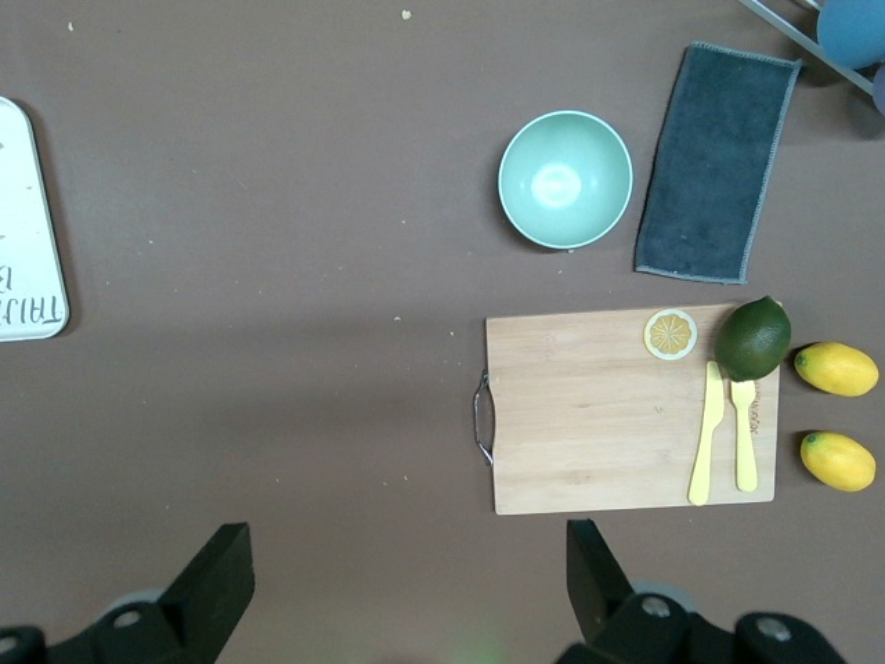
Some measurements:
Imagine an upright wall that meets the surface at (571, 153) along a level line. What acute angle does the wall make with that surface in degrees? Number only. 66
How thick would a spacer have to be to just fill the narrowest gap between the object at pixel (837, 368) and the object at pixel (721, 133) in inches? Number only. 3.8
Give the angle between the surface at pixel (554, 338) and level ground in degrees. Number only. 1
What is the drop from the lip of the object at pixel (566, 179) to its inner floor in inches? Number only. 1.3
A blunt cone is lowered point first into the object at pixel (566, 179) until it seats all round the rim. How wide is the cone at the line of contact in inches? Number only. 4.9
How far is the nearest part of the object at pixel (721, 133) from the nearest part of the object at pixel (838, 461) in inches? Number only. 7.3
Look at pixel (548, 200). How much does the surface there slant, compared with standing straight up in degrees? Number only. 86
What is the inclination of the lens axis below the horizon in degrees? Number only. 81
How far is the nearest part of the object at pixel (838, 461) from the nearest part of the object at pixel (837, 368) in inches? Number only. 1.8
